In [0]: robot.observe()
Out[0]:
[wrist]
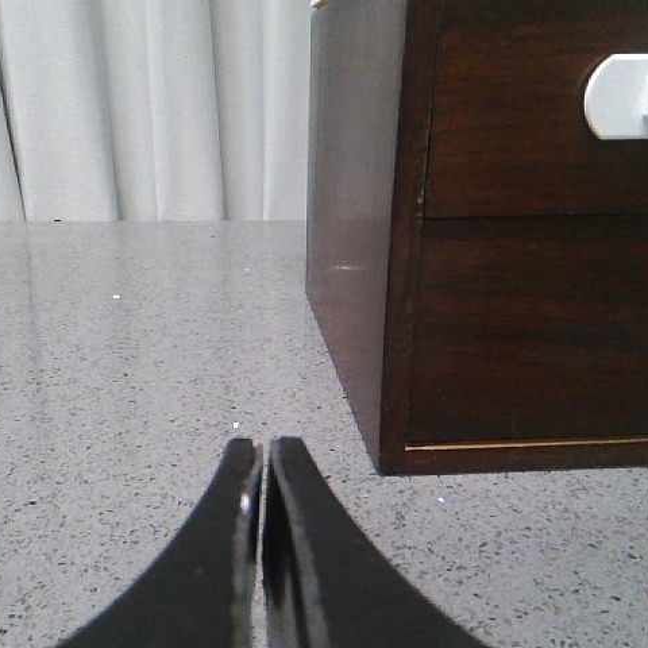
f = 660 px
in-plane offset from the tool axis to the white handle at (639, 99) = 14 cm to the right; 5 cm up
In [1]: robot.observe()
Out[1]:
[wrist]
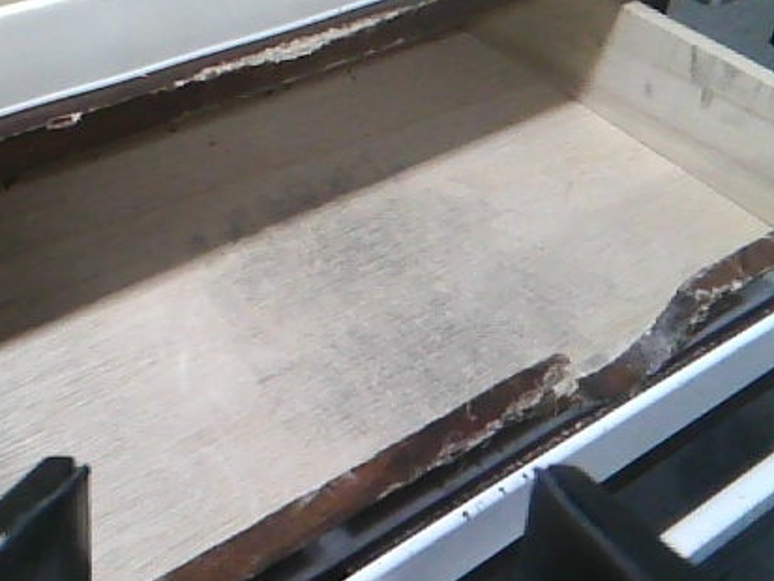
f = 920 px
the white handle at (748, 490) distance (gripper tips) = 15 cm
